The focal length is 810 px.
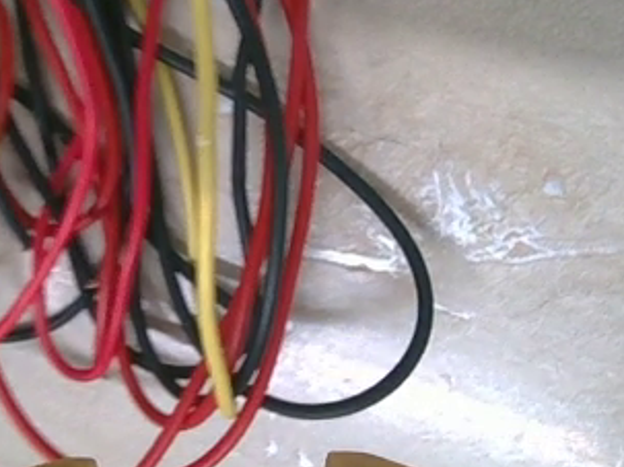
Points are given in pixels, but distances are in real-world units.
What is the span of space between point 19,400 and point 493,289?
0.122 metres

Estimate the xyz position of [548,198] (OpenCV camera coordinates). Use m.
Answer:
(0.047, -0.007, 0.168)

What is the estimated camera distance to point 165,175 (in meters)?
0.181

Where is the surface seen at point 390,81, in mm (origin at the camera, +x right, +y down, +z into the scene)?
(15, -31, 167)

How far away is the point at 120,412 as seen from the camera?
20.1 centimetres

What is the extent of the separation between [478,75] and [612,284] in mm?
50

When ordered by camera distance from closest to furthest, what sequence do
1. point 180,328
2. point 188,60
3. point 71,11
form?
1. point 71,11
2. point 188,60
3. point 180,328

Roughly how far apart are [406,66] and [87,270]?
0.087 metres

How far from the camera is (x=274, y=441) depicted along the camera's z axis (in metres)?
0.196

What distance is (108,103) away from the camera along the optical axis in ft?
0.531

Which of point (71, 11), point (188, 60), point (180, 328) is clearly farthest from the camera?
point (180, 328)

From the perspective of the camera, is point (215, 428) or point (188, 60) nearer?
point (188, 60)

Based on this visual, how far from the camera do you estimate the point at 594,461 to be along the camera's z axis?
183 millimetres

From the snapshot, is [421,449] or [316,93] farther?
[421,449]

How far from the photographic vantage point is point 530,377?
0.180 meters

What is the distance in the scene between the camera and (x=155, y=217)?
181 millimetres

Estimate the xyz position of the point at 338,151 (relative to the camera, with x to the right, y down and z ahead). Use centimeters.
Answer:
(0.5, -1.7, 17.3)

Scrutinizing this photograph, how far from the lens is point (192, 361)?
0.193m

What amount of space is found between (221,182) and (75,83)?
40 mm

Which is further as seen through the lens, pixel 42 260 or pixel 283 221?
pixel 42 260

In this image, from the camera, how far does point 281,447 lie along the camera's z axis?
0.196 meters

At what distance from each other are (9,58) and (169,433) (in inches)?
3.54
